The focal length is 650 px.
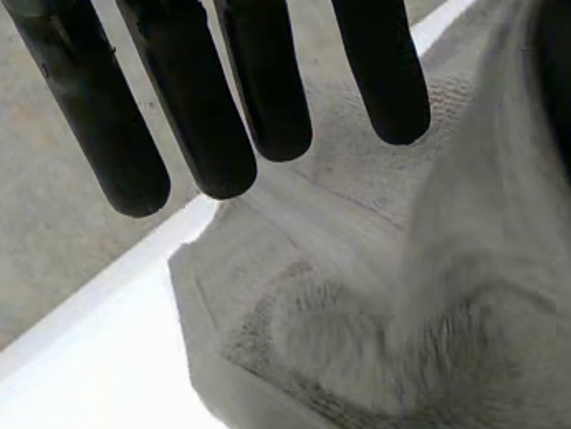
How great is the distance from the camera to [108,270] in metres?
0.659

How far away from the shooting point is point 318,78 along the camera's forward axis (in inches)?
27.47

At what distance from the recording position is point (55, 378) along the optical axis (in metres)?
0.421

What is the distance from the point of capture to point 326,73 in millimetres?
700

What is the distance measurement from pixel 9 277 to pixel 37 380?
24.8 cm

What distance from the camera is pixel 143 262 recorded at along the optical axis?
571 mm

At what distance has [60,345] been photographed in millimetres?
488

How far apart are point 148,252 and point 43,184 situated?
0.145 meters

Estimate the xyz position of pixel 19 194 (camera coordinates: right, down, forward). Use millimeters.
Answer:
(-257, -18, 655)

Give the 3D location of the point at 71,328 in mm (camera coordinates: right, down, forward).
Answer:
(-160, 87, 504)

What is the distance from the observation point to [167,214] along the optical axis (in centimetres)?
69.0

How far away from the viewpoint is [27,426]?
1.235 feet

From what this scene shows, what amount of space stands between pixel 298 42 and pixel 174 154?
17.4 centimetres

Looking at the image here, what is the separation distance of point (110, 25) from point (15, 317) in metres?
0.303

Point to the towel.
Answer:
(477, 419)
